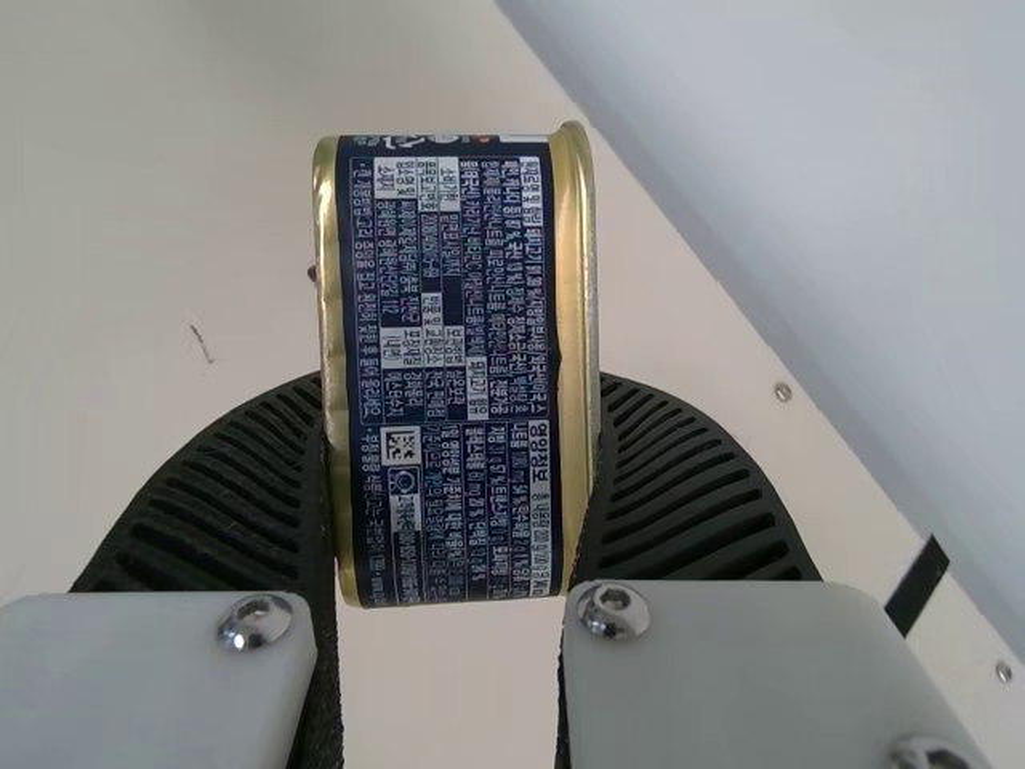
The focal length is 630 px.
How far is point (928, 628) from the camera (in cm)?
44.3
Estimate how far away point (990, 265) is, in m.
0.390
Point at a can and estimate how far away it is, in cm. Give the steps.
Pixel: (457, 279)
Opposite edges: (449, 135), (474, 600)
Size in pixels = sqrt((474 - 449)**2 + (600 - 135)**2) = 466 px
Physical size ~ 7.7 cm
Distance = focal length * physical size / size in pixels = 630 * 7.7 / 466 = 10.4 cm
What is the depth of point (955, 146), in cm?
37.0
